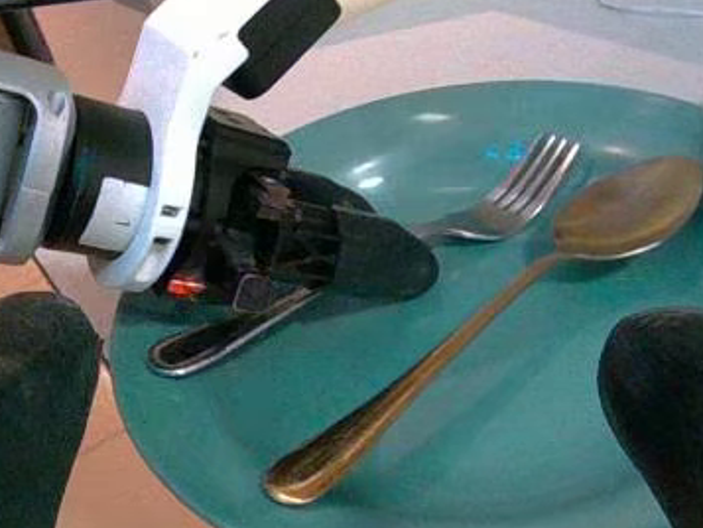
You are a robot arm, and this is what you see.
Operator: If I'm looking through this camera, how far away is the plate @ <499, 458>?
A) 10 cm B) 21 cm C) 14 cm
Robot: B
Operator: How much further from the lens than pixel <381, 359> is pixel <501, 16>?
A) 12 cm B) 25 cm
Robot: B
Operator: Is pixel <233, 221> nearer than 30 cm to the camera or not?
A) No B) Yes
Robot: B
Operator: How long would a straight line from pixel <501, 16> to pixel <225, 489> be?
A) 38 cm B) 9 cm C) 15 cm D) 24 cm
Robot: A
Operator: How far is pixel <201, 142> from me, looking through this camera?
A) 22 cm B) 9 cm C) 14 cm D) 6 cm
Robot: A
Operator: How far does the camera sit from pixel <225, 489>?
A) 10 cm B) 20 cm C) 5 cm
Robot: B
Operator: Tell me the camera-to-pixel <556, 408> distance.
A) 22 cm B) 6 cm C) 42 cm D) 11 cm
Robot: A
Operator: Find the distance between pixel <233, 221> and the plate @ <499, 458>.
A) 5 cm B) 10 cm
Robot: B
